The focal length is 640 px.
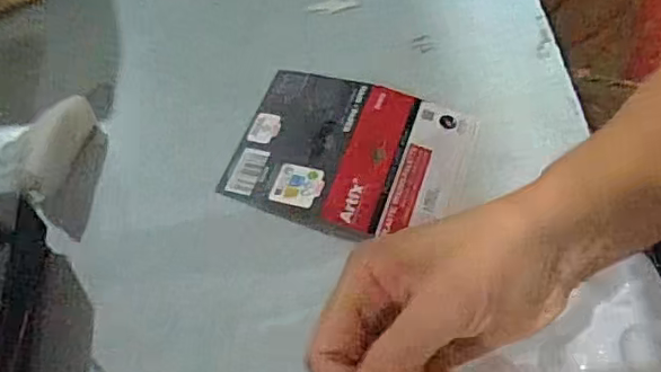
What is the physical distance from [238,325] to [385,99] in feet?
0.538

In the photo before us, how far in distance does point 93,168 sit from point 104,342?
108 mm

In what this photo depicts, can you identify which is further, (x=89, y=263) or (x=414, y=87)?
(x=414, y=87)

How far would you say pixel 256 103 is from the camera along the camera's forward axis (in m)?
0.402

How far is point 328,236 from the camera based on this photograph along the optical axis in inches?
13.75

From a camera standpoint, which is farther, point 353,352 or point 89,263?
point 89,263

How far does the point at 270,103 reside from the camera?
0.400m

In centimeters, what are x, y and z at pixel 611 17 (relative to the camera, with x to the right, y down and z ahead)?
(43.2, -25.9, 98.8)

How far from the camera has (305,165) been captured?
1.219 feet

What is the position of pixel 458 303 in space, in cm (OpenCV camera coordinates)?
(4.5, 4.1, 22.5)

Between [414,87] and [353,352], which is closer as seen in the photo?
[353,352]

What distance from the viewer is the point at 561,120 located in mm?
398

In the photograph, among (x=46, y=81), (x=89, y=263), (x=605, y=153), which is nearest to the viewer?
(x=605, y=153)

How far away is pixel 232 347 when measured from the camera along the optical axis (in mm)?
317

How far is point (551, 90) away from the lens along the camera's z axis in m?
0.410

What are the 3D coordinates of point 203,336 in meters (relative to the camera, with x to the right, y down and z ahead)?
(-0.063, 0.075, 0.322)

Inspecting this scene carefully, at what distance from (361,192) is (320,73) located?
9.6cm

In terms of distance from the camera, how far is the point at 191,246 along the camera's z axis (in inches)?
13.76

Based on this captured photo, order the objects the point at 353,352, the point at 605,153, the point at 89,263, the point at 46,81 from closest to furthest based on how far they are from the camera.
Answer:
the point at 353,352
the point at 605,153
the point at 89,263
the point at 46,81

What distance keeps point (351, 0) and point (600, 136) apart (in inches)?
8.57

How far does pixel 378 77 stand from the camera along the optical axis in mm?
411

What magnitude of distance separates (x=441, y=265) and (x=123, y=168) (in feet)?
0.722

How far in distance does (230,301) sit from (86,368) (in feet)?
0.246
